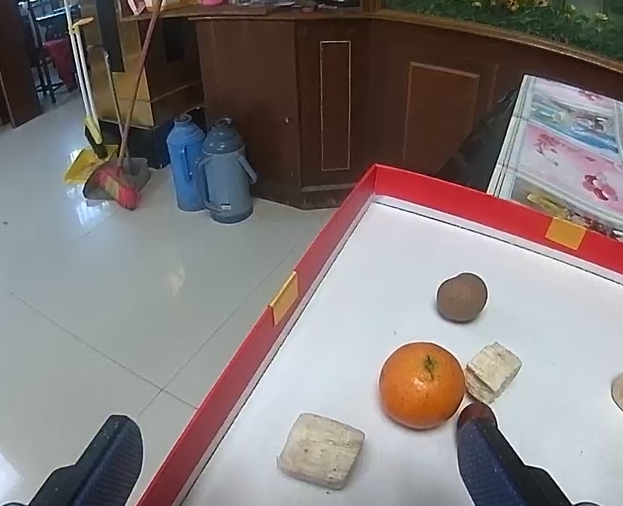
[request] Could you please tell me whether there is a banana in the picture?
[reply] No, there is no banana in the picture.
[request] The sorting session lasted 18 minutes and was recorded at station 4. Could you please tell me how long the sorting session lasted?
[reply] The sorting session lasted 18 minutes.
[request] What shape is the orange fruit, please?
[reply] Round, slightly flattened
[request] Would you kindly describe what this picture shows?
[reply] An orange fruit, pale blocks and small brown round items sit on a white surface with a red rim, with a tiled floor, two blue flasks and wooden cabinets behind.
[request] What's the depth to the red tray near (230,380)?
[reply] 0.17m
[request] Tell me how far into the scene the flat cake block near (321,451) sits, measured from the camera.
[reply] 0.15m
